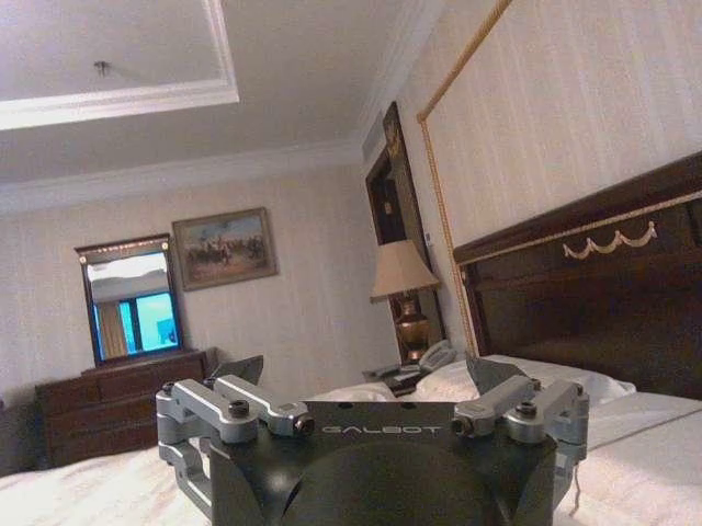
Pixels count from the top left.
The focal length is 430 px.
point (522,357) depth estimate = 5.7 feet
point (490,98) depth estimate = 5.6 feet
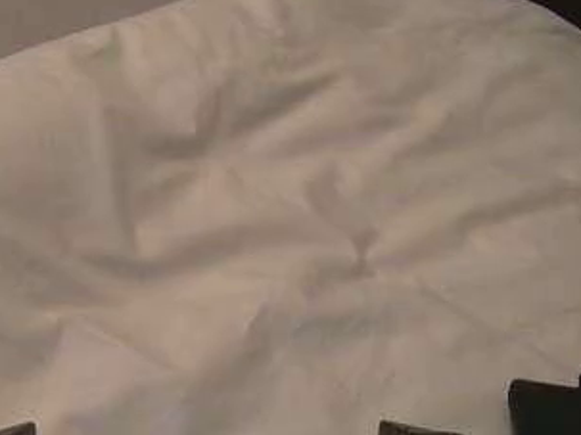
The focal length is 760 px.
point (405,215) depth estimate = 2.1 feet
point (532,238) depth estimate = 2.3 feet
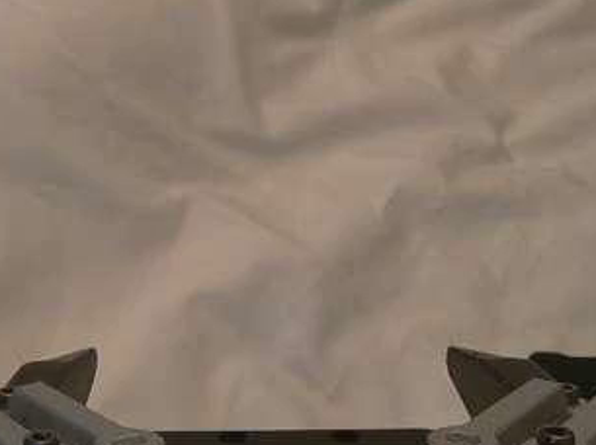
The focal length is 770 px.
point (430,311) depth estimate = 1.3 feet
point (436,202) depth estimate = 1.4 feet
